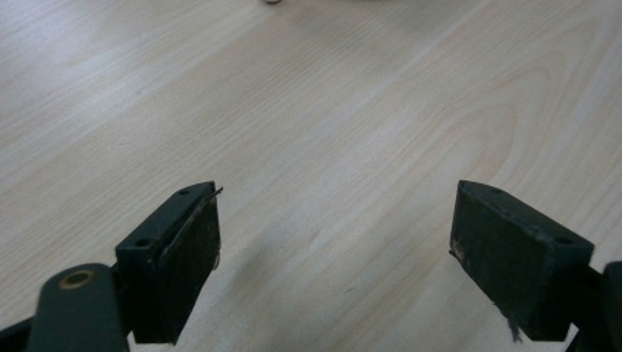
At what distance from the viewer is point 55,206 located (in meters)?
0.132

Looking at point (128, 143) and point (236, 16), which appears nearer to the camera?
point (128, 143)

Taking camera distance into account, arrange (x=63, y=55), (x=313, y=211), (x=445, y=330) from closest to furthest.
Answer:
(x=445, y=330)
(x=313, y=211)
(x=63, y=55)

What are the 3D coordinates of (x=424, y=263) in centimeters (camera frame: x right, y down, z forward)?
(4.1, 3.1, 11.4)

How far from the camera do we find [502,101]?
0.144 metres

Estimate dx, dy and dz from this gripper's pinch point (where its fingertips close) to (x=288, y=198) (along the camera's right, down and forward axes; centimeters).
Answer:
(-1.9, 0.2, 1.4)

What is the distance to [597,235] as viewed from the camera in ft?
0.378

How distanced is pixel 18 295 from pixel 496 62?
0.225m

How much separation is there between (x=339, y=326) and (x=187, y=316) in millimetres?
53

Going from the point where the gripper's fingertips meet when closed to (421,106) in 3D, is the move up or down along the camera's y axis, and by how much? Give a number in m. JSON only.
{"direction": "up", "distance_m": 0.039}

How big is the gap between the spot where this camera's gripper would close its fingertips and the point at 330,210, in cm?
1.3

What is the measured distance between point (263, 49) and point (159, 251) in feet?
0.434

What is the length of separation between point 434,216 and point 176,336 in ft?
0.312

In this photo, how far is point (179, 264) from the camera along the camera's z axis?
70 mm

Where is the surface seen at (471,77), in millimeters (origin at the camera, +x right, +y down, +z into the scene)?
(77, -48, 152)

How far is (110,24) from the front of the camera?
0.605 feet

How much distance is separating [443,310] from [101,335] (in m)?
0.099

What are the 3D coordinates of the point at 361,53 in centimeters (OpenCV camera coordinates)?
(2.6, -6.3, 16.2)

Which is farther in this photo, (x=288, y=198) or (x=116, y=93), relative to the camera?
(x=116, y=93)

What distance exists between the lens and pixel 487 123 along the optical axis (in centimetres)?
13.9

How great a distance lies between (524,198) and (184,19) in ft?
0.638

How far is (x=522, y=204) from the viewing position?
0.076 metres

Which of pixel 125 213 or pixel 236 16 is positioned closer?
pixel 125 213

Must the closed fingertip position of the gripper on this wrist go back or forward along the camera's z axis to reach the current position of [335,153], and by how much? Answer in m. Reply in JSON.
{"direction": "forward", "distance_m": 0.022}

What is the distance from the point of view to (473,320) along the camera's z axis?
105 mm

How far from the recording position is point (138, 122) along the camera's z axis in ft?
0.491

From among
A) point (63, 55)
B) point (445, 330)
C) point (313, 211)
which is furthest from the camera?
point (63, 55)
